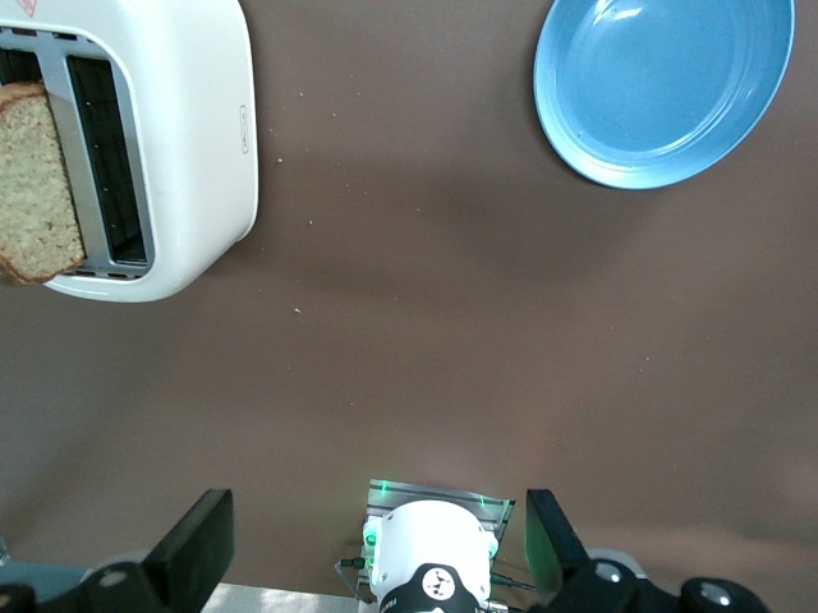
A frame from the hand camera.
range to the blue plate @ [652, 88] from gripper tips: 16.4 inches.
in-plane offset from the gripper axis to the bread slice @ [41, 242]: 8.5 inches left and 3.6 inches up.
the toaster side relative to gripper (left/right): Left.
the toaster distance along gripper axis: 5.3 inches.
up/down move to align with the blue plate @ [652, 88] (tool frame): 9.0 inches up.
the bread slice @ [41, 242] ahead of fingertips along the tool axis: 5.6 inches.
